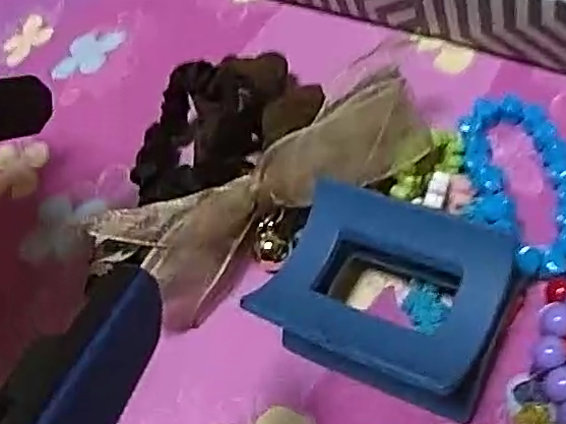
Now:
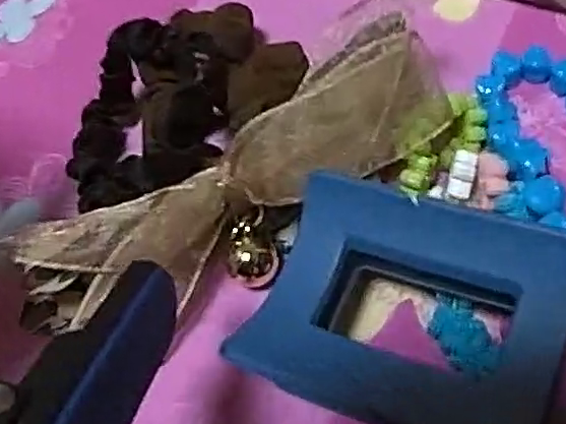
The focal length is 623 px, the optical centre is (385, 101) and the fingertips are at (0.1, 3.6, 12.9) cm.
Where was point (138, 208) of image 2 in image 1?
[188, 203]
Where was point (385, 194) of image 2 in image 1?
[372, 197]
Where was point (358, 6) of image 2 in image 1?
[364, 57]
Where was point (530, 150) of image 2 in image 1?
[492, 174]
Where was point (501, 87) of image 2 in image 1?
[479, 126]
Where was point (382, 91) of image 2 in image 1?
[377, 122]
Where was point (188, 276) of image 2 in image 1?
[221, 257]
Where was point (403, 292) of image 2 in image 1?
[387, 279]
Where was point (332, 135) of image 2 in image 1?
[339, 154]
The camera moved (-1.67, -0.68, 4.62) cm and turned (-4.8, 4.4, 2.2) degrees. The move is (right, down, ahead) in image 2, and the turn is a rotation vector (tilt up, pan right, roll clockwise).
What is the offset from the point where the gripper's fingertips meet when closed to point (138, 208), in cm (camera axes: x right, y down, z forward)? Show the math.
In image 1: (188, 203)
Lens distortion: noticeable, but triangulation still works here
Without the rotation = (188, 203) rotated by (4.8, -4.4, -2.2) degrees = (140, 161)
Parallax in y = 161 − 208 = -47 px
Pixels from centre = 161 − 101 = 60 px
Depth = (focal length × move down − pixels from centre × move ahead) / parallax = (623 × (-0.68) − 60 × 4.62) / (-47) = (-423.64 − 277.2) / (-47) = -700.84 / (-47) = 14.9 cm
Right of the camera ≈ -6.3 cm
Down from the camera ≈ 2.7 cm
Offset = (right, down, depth) − fingertips = (-6.3, 2.7, 14.9) − (0.1, 3.6, 12.9) = (-6.4, -0.9, 2.0) cm
Between the fingers? no
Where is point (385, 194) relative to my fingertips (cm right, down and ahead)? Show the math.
In image 1: (372, 197)
Lens distortion: small
Without the rotation = (372, 197) rotated by (4.8, -4.4, -2.2) degrees = (327, 146)
Parallax in x = 327 − 385 = -58 px
Pixels from centre = 327 − 385 = -58 px
Depth = (focal length × move right − pixels from centre × move ahead) / parallax = (623 × (-1.67) − (-58) × 4.62) / (-58) = (-1040.41 − (-267.96)) / (-58) = -772.45 / (-58) = 13.3 cm
Right of the camera = (x − centre x) × depth / focal length = (385 − 385) × 13.3 / 623 = 0.0 cm
Down from the camera = (y − centre y) × depth / focal length = (194 − 101) × 13.3 / 623 = 2.0 cm
Offset = (right, down, depth) − fingertips = (0.0, 2.0, 13.3) − (0.1, 3.6, 12.9) = (-0.1, -1.6, 0.4) cm
Between the fingers? maybe
